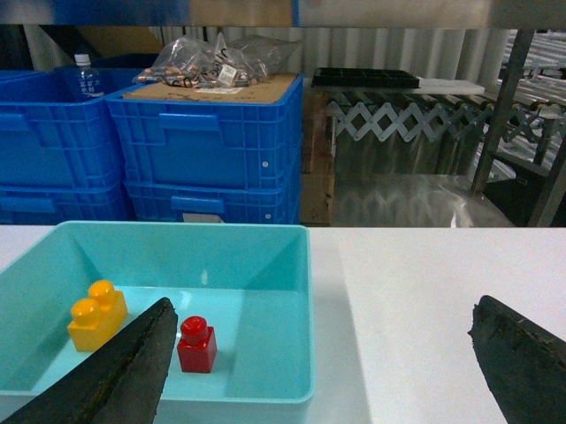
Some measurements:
Operator: left/right + up/down from the gripper's centerline to the red block at [196, 345]
(Unit: cm)
Robot: 10cm to the left, 21cm down
Operator: I'm aiming for the blue box at [266, 292]: left or right from here?
Robot: left
Operator: How far is the red block at [196, 345] beyond where the jaws currently end, along the gripper axis? (Unit: cm)
Robot: 16cm
Operator: From this vantage point, how far off is the blue box at [266, 292]? (Unit: cm)
Robot: 48cm
